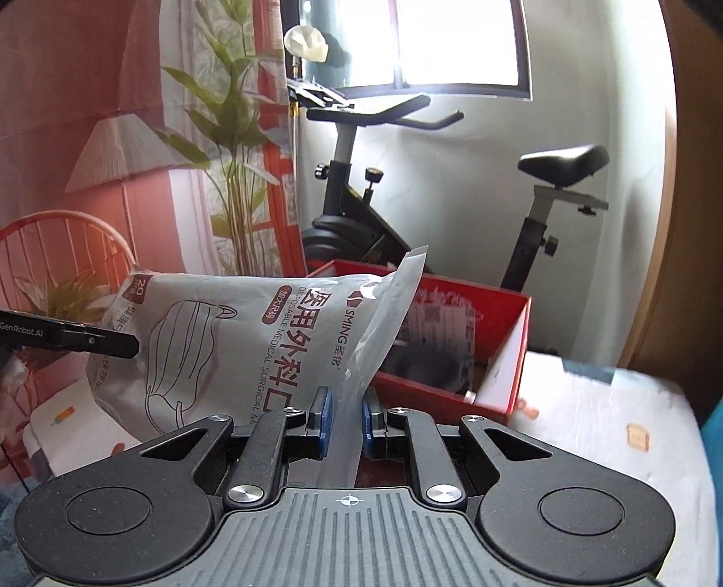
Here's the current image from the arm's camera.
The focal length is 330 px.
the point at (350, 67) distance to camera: 1.192 m.
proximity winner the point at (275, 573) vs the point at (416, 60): The point at (275, 573).
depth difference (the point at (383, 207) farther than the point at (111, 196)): 0.779 m.
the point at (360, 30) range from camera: 1.066 m.
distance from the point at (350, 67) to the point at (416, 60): 0.313 m.
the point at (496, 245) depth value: 1.083 m.
